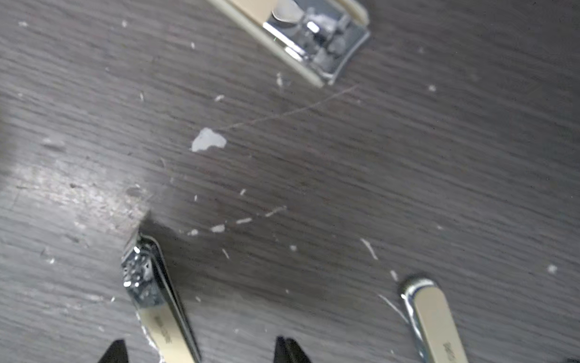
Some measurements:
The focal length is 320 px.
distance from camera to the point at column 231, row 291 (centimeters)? Close to 11.3 centimetres.
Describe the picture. Three cream and silver nail clippers, each partly cut off by the frame or the gripper's view, lie on a scuffed dark wood-grain surface with pale specks, and dark gripper tips show at the bottom edge.
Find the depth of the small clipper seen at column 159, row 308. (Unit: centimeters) The depth is 10.8 centimetres.
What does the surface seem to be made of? It seems to be made of dark wood or a wood-look laminate.
